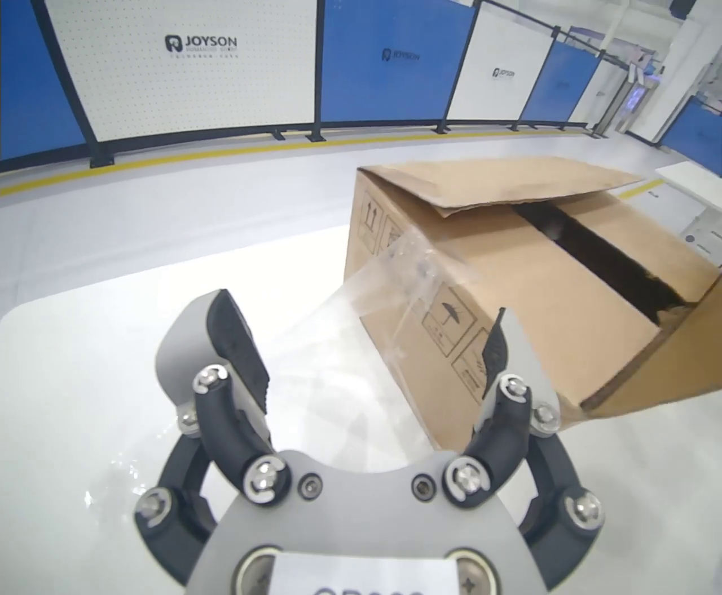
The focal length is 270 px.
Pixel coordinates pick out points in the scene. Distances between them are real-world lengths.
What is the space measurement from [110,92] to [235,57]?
74.0cm

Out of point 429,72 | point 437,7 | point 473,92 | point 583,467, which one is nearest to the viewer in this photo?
point 583,467

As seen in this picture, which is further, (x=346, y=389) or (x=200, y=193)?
(x=200, y=193)

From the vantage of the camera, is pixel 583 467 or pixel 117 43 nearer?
pixel 583 467

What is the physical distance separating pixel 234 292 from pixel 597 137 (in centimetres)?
627.9

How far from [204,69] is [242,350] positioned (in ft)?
7.291

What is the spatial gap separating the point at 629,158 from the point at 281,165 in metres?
5.195

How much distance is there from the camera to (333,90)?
6.717ft

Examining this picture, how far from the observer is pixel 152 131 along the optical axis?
1.614 metres

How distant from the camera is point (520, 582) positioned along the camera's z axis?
5.2 centimetres

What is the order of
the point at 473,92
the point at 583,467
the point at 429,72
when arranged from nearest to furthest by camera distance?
the point at 583,467 < the point at 429,72 < the point at 473,92

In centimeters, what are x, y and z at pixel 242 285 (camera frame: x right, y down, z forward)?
(-15.5, -1.5, 33.5)

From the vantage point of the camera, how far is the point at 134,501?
190 mm

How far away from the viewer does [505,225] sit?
0.686ft

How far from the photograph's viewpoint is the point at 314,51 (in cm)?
178.6

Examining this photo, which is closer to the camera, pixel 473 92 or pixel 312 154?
pixel 312 154

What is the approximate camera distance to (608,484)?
0.249 m

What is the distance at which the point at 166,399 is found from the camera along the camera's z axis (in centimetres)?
24.0

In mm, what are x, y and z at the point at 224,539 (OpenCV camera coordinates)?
(-32, 54, 56)

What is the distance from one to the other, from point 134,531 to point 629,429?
0.495 m

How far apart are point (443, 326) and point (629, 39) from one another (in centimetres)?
609.9

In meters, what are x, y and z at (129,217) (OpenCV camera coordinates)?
(-1.189, -0.400, 1.286)

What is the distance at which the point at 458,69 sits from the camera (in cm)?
244.4
